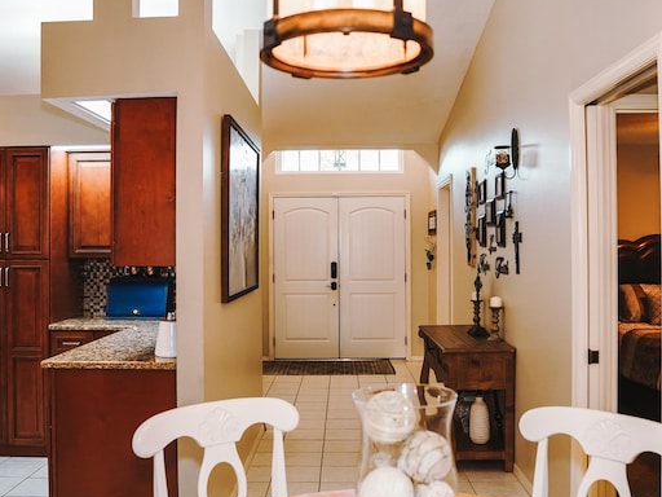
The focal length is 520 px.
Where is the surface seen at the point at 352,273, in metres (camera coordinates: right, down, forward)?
(0.26, 0.31, 6.42)

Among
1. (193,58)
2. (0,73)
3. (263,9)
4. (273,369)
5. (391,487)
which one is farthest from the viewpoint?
(273,369)

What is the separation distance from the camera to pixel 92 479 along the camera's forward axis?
238 cm

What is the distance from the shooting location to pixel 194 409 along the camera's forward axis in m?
1.65

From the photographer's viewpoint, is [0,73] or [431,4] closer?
[431,4]

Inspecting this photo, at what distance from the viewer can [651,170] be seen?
189 inches

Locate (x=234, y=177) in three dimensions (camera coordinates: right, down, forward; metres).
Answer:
(-0.52, -0.38, 2.83)

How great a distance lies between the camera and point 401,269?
21.0 feet

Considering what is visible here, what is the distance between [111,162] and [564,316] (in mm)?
2252

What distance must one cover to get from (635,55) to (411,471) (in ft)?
5.38

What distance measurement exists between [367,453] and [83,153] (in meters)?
3.35

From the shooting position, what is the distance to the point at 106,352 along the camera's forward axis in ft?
8.39

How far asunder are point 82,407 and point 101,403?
0.09 metres

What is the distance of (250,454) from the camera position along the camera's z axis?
3403 millimetres

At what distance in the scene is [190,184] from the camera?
230 centimetres

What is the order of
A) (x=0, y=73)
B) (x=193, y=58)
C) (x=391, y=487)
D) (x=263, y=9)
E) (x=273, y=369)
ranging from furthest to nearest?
(x=273, y=369)
(x=0, y=73)
(x=263, y=9)
(x=193, y=58)
(x=391, y=487)

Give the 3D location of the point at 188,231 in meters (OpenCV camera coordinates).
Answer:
(-0.63, -0.08, 2.31)

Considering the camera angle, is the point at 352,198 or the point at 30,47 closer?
the point at 30,47

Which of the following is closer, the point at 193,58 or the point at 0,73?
the point at 193,58

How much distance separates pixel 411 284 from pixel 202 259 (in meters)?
4.36

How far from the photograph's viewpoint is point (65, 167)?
3.64 meters

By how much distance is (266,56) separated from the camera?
3.78ft

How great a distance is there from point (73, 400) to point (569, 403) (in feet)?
7.47
